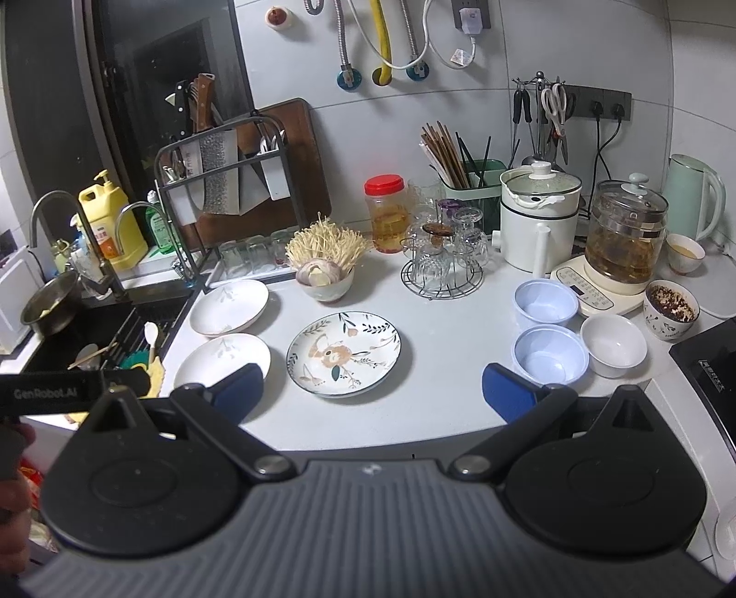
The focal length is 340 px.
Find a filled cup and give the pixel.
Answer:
(670, 311)

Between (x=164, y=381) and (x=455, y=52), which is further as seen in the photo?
(x=455, y=52)

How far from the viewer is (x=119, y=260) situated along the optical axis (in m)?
0.869

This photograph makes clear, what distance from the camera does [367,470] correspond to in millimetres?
54

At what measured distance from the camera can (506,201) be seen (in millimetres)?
626

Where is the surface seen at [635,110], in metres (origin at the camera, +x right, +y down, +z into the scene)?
(0.771, -0.507, 0.678)

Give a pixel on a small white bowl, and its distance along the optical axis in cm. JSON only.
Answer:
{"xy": [613, 345], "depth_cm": 44.9}

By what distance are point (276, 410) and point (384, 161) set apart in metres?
0.602

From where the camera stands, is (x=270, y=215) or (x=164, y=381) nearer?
(x=164, y=381)

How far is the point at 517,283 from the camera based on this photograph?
2.105 feet

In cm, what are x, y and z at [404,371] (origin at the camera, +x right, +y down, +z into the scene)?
(4.9, 13.5, 50.7)

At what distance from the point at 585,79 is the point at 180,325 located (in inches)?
46.75

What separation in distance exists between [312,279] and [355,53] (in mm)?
511

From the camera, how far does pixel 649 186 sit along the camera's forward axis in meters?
0.809

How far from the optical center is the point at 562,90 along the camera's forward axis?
0.576 m

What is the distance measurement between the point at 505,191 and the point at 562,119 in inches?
9.67

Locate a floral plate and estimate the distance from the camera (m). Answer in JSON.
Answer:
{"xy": [343, 352], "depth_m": 0.547}

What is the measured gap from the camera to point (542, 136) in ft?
2.171

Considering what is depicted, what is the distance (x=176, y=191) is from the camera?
24.62 inches

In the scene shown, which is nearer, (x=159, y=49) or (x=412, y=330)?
(x=412, y=330)
